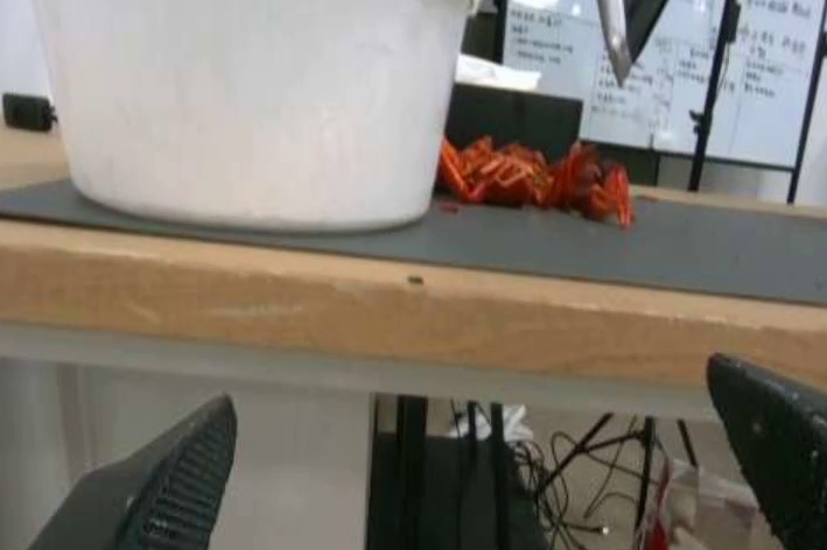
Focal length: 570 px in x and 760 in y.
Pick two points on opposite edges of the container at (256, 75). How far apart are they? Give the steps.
Actual span ≈ 18.0 cm
Edges: (49, 75), (453, 75)
Apparent span = 453 - 49 = 404 px
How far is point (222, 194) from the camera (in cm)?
23.0
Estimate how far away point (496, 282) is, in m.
0.219
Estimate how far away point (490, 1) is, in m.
2.512
